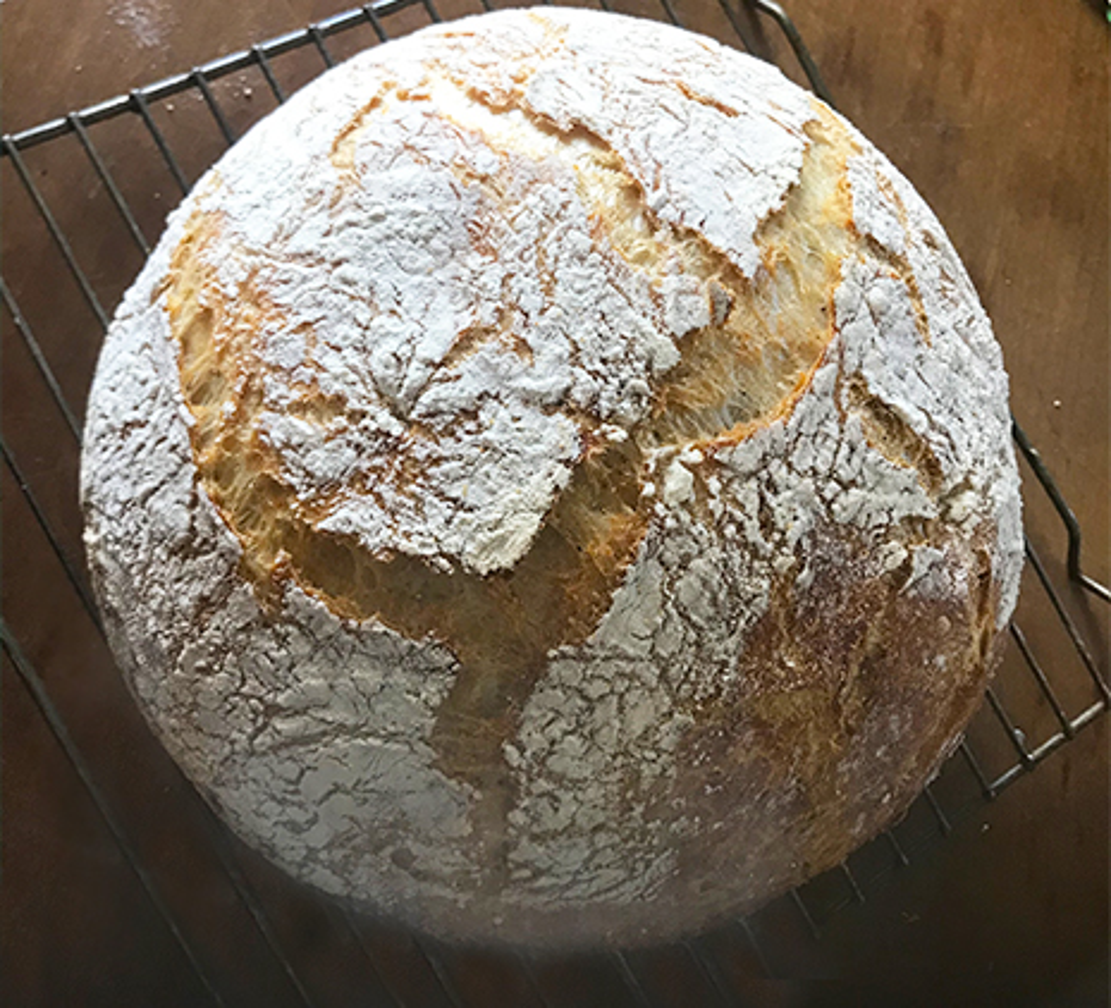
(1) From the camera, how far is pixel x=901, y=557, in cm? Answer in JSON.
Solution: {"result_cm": 44.4}
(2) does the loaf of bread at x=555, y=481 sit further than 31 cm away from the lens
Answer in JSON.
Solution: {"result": true}
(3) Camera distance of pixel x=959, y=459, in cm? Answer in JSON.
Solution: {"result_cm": 45.5}
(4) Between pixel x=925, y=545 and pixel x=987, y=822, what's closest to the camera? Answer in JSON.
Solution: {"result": "pixel x=925, y=545"}
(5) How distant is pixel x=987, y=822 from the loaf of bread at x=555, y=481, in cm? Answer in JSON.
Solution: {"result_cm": 22.6}
